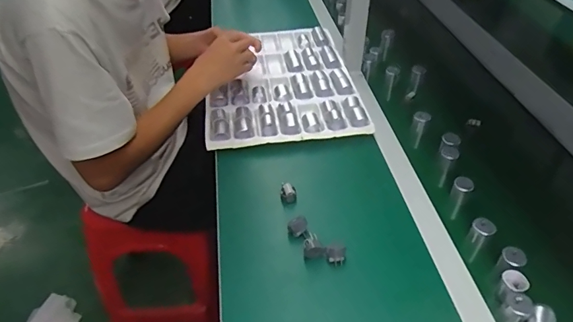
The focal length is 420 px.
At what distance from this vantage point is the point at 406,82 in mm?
886

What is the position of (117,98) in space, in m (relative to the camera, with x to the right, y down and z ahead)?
(-0.255, -0.094, 0.630)

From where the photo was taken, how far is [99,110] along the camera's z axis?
0.619 metres

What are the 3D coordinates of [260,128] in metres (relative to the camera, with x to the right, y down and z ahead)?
(-0.048, -0.059, 0.767)

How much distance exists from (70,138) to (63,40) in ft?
0.507

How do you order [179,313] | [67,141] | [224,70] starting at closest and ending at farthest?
[67,141]
[224,70]
[179,313]

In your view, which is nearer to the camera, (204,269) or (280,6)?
(204,269)

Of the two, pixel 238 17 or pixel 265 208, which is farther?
pixel 238 17

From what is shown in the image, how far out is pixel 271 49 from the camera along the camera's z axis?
99.2cm

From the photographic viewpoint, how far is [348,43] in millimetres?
922

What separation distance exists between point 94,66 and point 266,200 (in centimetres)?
32.2

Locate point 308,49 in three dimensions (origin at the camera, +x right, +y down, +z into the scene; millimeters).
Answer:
(51, -259, 966)

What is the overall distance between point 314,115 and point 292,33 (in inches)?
13.02

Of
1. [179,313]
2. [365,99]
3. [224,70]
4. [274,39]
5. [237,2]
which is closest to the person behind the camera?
[224,70]

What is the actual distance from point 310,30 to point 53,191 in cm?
120.5

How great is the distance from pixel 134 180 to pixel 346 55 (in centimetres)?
53.0

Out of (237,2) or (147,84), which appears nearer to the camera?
(147,84)

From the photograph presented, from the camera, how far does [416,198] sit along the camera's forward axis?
0.694 m

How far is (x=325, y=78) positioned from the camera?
0.885 meters

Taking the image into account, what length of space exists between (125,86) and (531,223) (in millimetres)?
699

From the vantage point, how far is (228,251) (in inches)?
25.04

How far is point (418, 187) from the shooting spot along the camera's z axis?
2.324ft

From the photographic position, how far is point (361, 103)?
0.816 m
